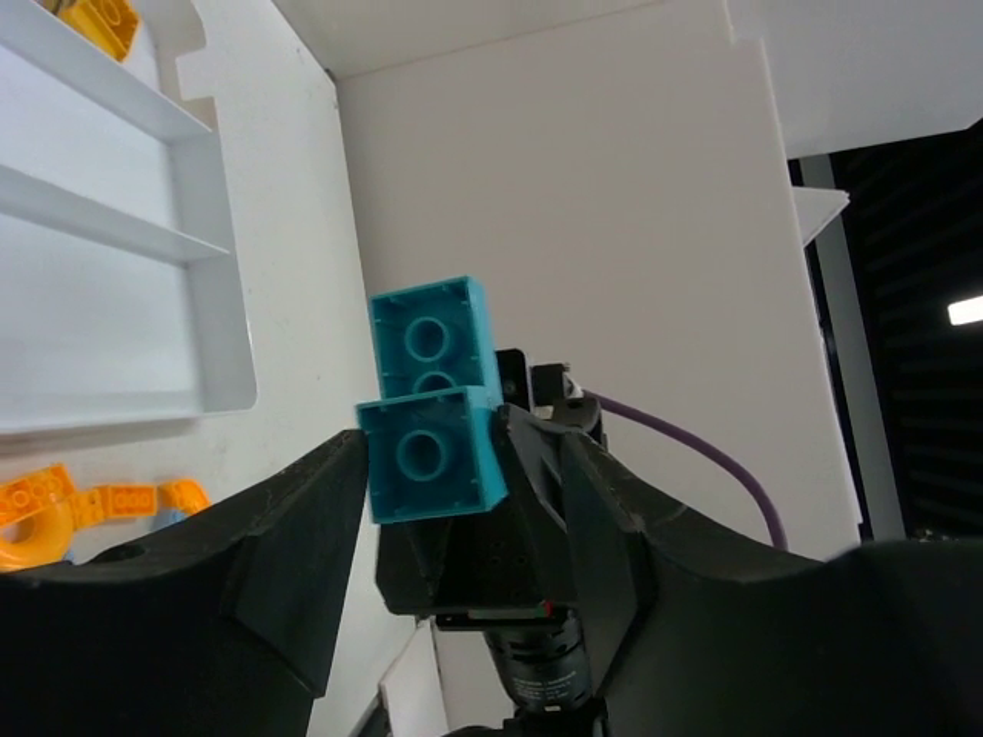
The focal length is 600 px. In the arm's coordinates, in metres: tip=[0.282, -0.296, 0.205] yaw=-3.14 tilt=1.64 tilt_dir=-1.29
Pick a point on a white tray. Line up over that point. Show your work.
White tray: pixel (125, 329)
Going straight down, the gripper lands at: (441, 447)
Gap right in the image ≈ 0.014 m (as if seen from straight overhead; perspective puts the point's pixel left of the landing spot)
Gap up in the image ≈ 0.164 m
Image right, in the arm's axes = (cos(yaw), sin(yaw)) = (cos(-3.14), sin(-3.14)) = (-1.000, -0.002)
Image up, in the arm's axes = (-sin(yaw), cos(yaw)) = (0.002, -1.000)
Move = gap right × image right + gap up × image up = 0.014 × (-1.000, -0.002) + 0.164 × (0.002, -1.000) = (-0.014, -0.164) m
New position = tip + move = (0.282, -0.296) + (-0.014, -0.164) = (0.268, -0.460) m
Distance to move = √((-0.014)² + (-0.164)²) = 0.165 m
Lined up already (within 0.02 m)? 0.165 ≥ 0.02, so no
